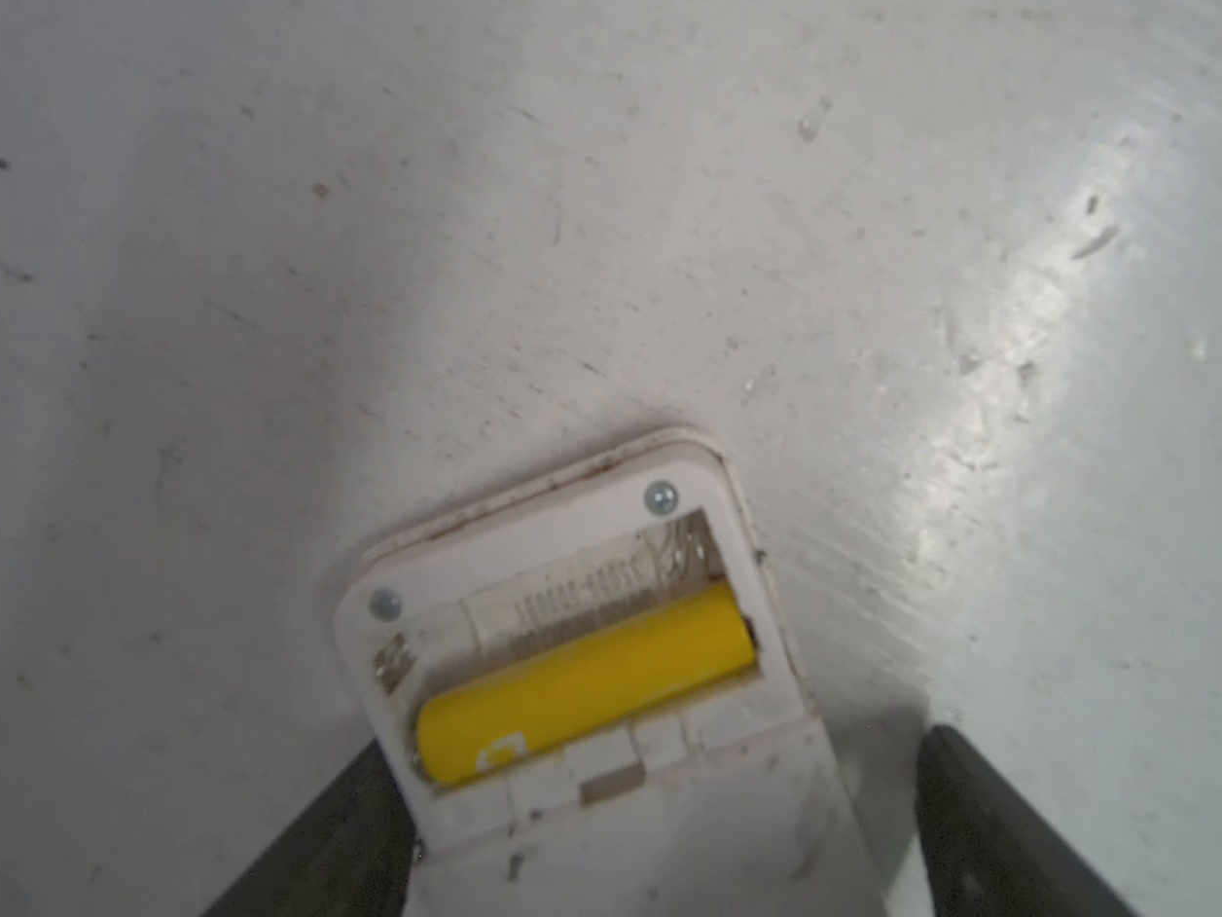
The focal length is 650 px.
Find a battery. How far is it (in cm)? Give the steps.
Pixel: (587, 685)
Edge pixels: (419, 752), (746, 623)
Apparent size = √((746 - 419)² + (752 - 623)²) = 352 px
Physical size ≈ 4.4 cm
Distance from the camera = focal length · physical size / apparent size = 650 · 4.4 / 352 = 8.1 cm
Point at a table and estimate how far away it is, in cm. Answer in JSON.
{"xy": [562, 101], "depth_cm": 8.4}
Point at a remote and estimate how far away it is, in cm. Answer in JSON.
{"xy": [723, 812], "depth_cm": 8.3}
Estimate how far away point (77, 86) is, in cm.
8.5
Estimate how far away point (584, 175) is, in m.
0.085
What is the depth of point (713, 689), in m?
0.084
